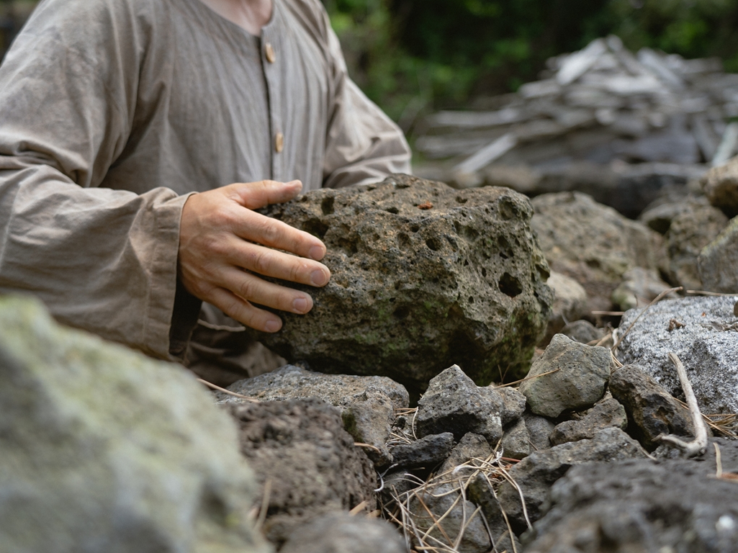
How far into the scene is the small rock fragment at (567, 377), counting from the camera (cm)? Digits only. 101.2
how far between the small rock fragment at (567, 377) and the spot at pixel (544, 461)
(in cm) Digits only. 15.0
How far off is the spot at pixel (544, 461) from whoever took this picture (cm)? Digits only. 88.4
